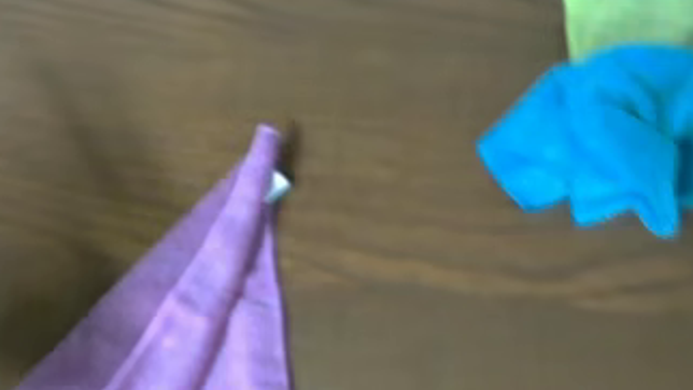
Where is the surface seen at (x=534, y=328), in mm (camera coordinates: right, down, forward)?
(122, 86, 438)

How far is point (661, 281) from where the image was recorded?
43.6 cm

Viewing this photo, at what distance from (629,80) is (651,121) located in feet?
0.10

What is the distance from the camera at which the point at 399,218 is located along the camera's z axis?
48.4cm

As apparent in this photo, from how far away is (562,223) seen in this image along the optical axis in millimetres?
464

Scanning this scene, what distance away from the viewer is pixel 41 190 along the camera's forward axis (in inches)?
21.22

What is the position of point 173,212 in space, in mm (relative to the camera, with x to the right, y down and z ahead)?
(-121, 13, 515)

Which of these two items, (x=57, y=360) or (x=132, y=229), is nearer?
(x=57, y=360)

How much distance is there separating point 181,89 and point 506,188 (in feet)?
0.86

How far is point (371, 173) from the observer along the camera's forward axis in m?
0.50

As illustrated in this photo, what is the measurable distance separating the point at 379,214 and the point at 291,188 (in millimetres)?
68

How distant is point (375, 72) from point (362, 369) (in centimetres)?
22.5

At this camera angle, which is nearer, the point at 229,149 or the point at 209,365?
the point at 209,365

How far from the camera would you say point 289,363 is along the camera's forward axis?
1.494 ft

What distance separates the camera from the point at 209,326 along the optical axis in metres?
0.47

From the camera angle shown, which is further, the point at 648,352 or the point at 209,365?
the point at 209,365

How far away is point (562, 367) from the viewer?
425 millimetres
